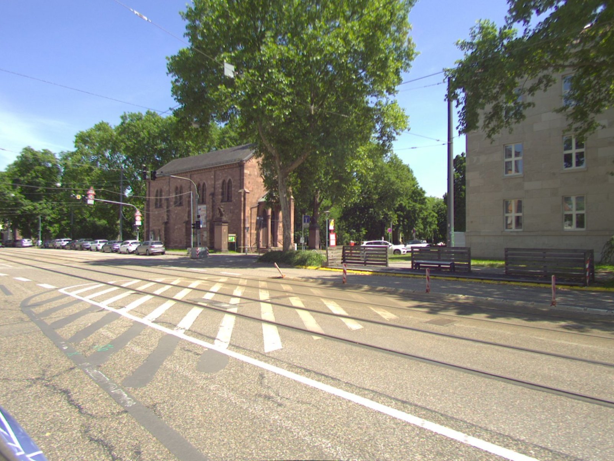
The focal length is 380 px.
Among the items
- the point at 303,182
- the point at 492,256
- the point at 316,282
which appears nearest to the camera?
the point at 316,282

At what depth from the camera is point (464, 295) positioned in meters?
9.73

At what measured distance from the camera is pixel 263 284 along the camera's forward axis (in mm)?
11690

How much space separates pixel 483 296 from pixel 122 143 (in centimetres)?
6170

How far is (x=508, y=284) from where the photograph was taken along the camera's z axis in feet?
42.7

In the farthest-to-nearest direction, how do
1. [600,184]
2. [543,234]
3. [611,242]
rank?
[543,234], [600,184], [611,242]

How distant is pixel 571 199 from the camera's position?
22547mm

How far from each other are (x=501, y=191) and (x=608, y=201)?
18.2ft

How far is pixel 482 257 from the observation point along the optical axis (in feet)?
76.9

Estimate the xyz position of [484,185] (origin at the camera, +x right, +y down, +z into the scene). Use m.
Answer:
(11.90, -2.92, 25.61)

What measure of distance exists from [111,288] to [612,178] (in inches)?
974

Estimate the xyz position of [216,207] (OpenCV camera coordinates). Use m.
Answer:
(-10.36, -2.57, 43.79)

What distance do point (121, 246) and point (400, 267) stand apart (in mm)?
35161

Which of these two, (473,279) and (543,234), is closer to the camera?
(473,279)

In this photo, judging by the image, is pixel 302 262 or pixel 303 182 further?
pixel 303 182

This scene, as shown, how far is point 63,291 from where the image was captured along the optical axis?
9.88 metres

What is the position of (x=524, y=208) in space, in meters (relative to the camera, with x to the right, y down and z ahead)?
(16.58, -1.67, 29.26)

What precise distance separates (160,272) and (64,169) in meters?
79.7

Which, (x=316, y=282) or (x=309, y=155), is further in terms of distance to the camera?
(x=309, y=155)

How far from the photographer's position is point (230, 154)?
44.1 m

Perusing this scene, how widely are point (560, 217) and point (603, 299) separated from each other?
15292mm

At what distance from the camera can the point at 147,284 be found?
11379 millimetres

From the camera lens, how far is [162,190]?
1986 inches
